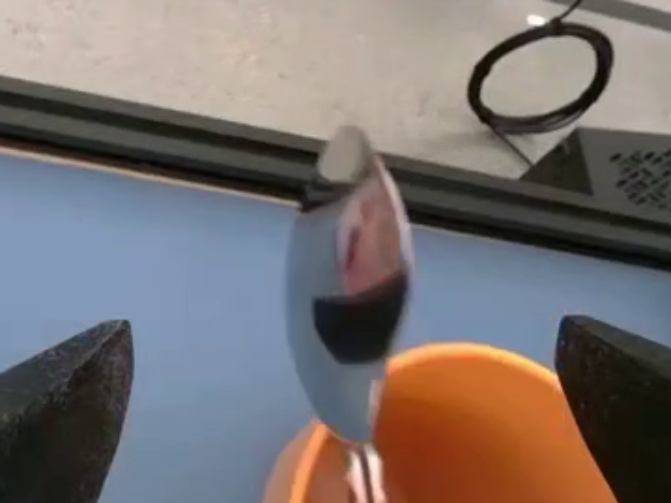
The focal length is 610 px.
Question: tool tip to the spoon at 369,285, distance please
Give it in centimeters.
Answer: 3 cm.

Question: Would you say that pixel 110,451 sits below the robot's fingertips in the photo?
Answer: Yes.

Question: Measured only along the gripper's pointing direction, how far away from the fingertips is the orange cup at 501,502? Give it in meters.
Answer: 0.03 m along the approach axis.

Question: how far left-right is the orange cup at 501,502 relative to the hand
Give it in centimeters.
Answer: It's 5 cm to the right.

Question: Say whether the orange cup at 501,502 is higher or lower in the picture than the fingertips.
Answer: In the picture, the orange cup at 501,502 appears lower than the fingertips.

